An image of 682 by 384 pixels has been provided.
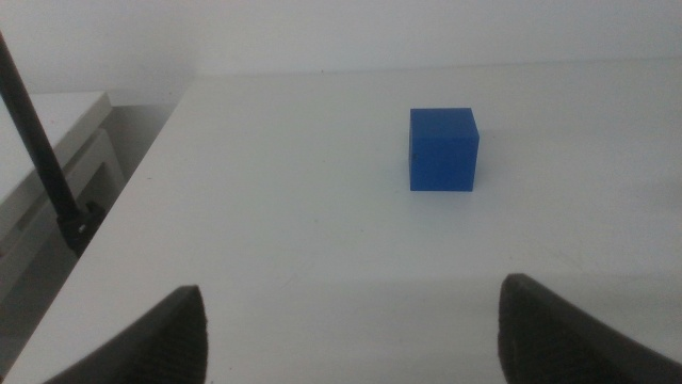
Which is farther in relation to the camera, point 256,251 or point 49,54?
point 49,54

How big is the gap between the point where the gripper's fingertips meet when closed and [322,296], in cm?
17.8

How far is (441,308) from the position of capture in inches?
11.11

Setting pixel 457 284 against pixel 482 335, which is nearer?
pixel 482 335

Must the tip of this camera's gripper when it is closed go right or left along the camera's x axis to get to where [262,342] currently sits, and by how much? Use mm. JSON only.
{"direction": "left", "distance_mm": 47}

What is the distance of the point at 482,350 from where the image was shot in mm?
258

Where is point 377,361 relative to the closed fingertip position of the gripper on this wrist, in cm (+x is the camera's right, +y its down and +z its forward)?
(1.6, 5.8, 13.5)

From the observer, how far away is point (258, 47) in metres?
0.585

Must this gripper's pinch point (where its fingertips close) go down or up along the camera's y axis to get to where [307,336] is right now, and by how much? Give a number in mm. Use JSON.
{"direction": "down", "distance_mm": 49}

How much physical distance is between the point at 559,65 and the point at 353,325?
0.471 m

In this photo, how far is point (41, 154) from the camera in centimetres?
40.0

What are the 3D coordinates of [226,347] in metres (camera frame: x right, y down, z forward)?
(-0.063, 0.085, 0.267)

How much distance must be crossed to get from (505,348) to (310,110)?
0.426 m

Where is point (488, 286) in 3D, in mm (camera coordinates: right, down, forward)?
(90, 57, 295)

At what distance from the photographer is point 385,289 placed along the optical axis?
0.296 m

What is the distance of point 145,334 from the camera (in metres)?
0.092

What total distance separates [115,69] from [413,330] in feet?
1.684

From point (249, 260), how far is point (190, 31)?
365 millimetres

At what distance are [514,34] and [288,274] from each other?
1.413 ft

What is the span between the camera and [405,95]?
537 millimetres

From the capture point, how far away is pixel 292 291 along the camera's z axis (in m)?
0.298

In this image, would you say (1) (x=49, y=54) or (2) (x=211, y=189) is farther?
(1) (x=49, y=54)

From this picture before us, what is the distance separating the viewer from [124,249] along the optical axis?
340mm

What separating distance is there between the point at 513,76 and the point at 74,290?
1.634 feet

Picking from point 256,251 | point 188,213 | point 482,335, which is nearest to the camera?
point 482,335

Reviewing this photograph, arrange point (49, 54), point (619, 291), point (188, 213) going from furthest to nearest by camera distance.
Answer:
point (49, 54), point (188, 213), point (619, 291)

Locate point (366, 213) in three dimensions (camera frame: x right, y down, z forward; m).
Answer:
(0.019, 0.016, 0.361)
